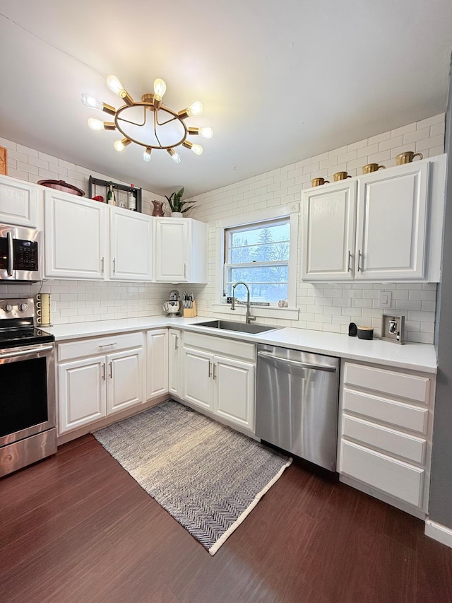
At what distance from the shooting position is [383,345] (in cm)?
184

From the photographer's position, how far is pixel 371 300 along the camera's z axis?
216cm

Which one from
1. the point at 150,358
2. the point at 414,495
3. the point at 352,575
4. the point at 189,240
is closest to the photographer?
the point at 352,575

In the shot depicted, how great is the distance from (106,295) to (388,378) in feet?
9.55

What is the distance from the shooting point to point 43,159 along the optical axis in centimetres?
247

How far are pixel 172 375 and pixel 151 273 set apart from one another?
1.26 m

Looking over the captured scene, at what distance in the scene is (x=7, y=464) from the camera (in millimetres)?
1756

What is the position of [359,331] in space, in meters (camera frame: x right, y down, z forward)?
(1.11, 0.25, 2.07)

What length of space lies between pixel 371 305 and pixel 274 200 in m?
1.49

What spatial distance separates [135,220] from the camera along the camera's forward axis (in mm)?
2898

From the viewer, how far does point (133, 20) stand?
1.22m

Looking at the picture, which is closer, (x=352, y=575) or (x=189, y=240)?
(x=352, y=575)

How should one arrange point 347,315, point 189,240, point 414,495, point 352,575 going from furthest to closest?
1. point 189,240
2. point 347,315
3. point 414,495
4. point 352,575

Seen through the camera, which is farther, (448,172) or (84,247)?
(84,247)

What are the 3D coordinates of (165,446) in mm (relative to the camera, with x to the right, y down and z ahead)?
(-518, 1241, 2123)

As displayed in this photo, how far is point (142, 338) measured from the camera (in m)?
2.61

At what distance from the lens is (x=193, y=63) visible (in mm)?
1458

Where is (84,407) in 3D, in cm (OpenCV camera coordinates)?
(-126, 94, 220)

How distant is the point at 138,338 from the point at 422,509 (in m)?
2.47

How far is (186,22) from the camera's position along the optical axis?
123 cm

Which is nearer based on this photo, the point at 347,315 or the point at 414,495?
the point at 414,495

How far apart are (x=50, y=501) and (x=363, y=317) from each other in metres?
2.66

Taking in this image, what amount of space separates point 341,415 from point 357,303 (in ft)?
3.34
